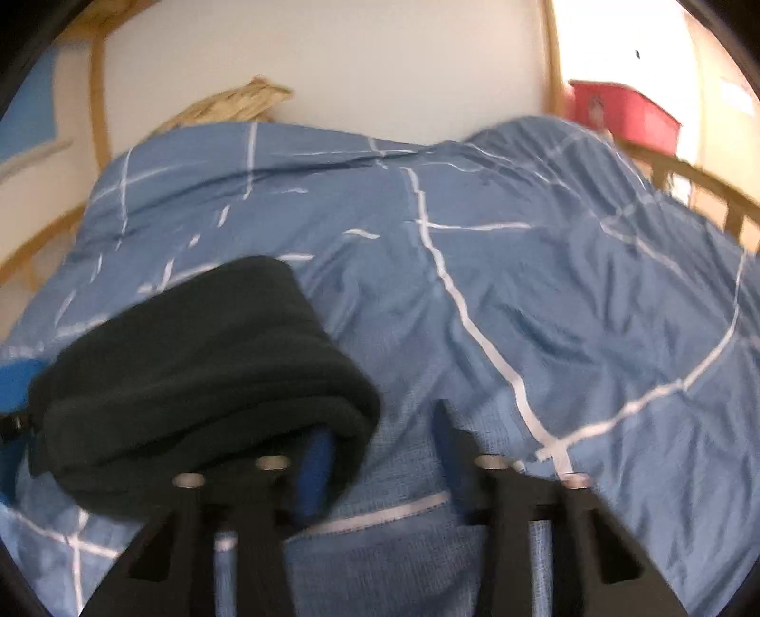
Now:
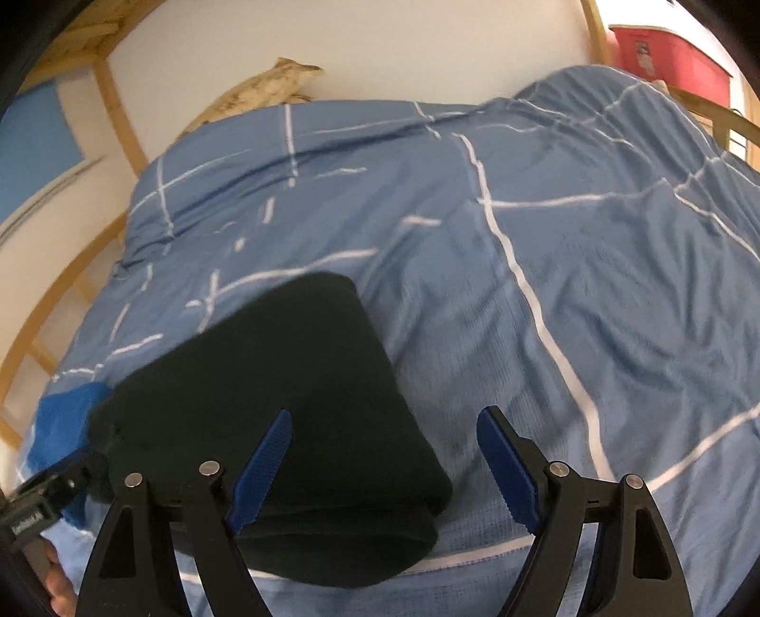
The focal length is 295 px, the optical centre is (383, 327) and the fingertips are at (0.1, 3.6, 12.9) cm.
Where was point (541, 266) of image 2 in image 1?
[468, 274]
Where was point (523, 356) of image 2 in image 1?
[450, 340]
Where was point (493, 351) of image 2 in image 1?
[422, 336]
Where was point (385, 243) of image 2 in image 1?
[329, 249]
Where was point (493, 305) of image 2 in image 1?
[423, 302]
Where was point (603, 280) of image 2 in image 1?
[524, 286]
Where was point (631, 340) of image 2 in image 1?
[549, 329]
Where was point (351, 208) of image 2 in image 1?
[301, 219]
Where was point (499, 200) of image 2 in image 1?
[435, 222]
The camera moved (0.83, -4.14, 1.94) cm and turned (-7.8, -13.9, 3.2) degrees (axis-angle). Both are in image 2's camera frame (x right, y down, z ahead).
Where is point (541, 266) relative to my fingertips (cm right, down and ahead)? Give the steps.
Match in image 1: (468, 274)
Lens distortion: too large to triangulate
Estimated depth ≈ 21.9 cm
Right of the camera ≈ 13.3 cm
Down from the camera ≈ -5.2 cm
From the fingertips = (right, down, depth) − fingertips = (13.3, -5.2, 21.9) − (0.1, 3.6, 12.9) = (13.2, -8.8, 9.0) cm
Between the fingers? no
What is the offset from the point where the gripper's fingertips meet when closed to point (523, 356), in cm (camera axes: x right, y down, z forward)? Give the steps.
Match in image 1: (450, 340)
Lens distortion: small
Without the rotation = (450, 340) rotated by (7.8, 13.9, -3.2) degrees = (531, 293)
Parallax in y = 293 − 356 = -63 px
Pixels from centre = 293 − 327 = -34 px
Depth = (focal length × move down − pixels from centre × move ahead) / parallax = (295 × (-4.14) − (-34) × 1.94) / (-63) = (-1221.3 − (-65.96)) / (-63) = -1155.34 / (-63) = 18.3 cm
Right of the camera ≈ 9.5 cm
Down from the camera ≈ 2.0 cm
From the fingertips = (right, down, depth) − fingertips = (9.5, 2.0, 18.3) − (0.1, 3.6, 12.9) = (9.4, -1.6, 5.4) cm
Between the fingers? no
